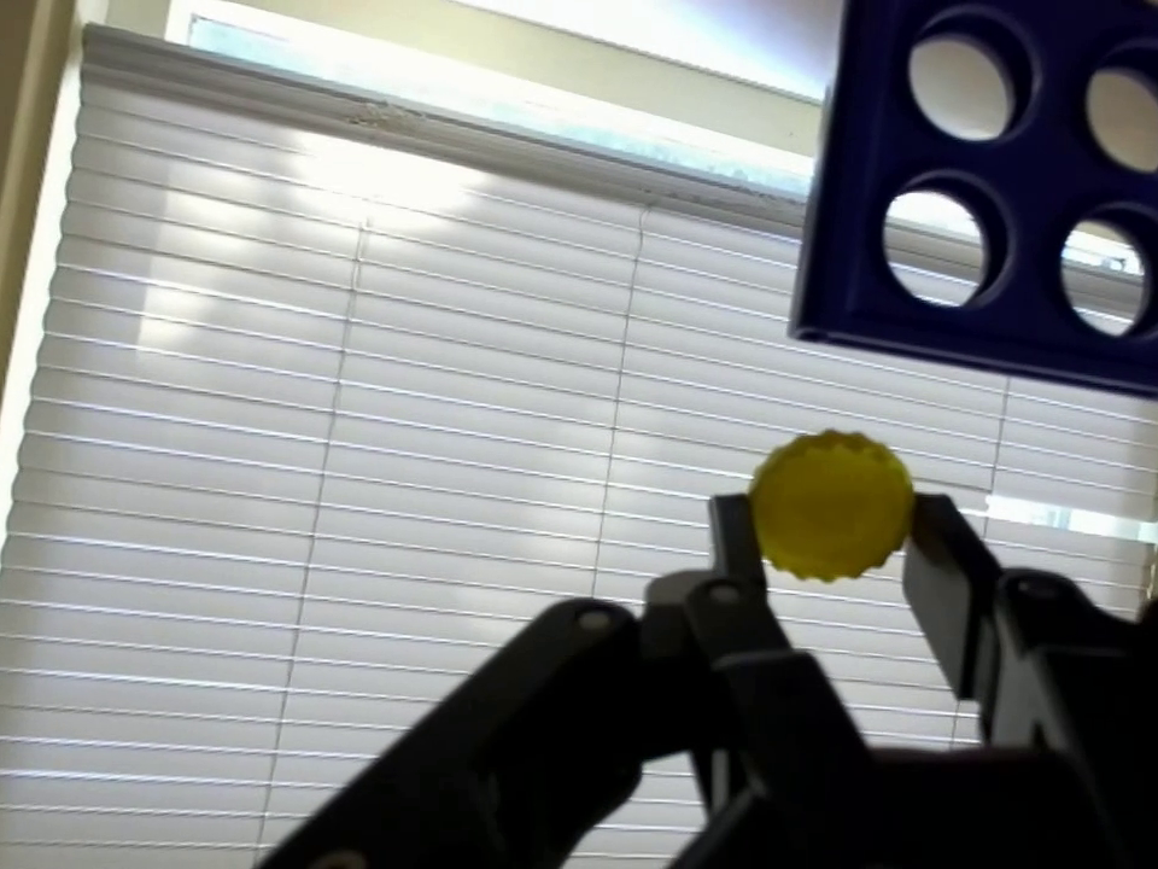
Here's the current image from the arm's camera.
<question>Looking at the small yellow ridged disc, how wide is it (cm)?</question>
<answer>Maybe 3 cm.</answer>
